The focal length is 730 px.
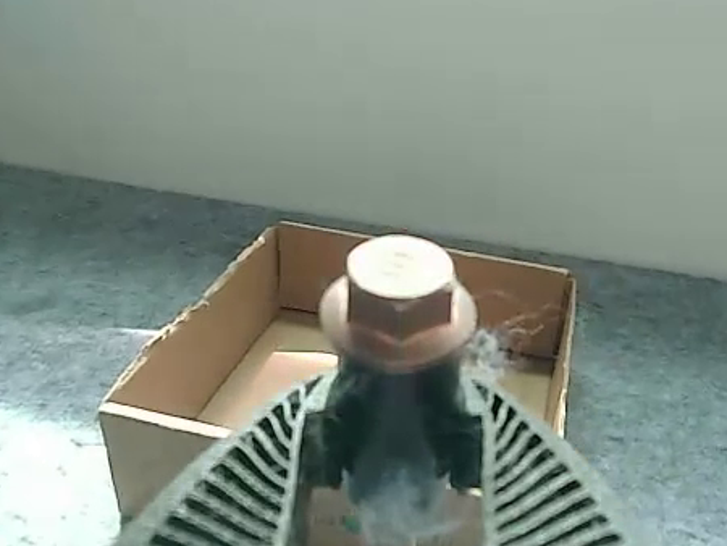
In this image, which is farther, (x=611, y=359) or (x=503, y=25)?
(x=503, y=25)

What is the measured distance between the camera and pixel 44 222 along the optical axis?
0.49 metres

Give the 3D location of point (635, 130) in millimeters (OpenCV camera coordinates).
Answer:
(160, -84, 415)

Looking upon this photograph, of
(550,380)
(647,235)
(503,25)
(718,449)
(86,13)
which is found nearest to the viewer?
(718,449)

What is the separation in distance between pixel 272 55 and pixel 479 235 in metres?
0.17

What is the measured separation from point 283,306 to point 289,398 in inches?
11.28

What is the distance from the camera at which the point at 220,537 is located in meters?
0.09

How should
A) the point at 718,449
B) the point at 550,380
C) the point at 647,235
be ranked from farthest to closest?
the point at 647,235
the point at 550,380
the point at 718,449

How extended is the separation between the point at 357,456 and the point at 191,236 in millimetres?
385

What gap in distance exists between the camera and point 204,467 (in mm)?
97

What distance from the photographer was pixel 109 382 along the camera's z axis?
0.35 metres

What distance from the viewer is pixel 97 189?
53.3 cm

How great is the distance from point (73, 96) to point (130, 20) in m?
0.08

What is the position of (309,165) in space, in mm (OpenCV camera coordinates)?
(-36, -72, 492)

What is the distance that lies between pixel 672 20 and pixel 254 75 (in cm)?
25.4

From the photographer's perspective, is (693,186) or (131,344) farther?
(693,186)

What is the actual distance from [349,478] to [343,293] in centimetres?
3.0

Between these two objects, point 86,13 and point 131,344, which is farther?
point 86,13

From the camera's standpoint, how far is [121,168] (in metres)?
0.54

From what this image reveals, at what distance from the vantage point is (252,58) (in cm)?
46.6

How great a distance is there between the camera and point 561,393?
0.27 metres

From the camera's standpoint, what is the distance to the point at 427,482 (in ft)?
0.35

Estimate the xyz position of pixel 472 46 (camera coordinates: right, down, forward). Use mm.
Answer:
(64, -133, 419)
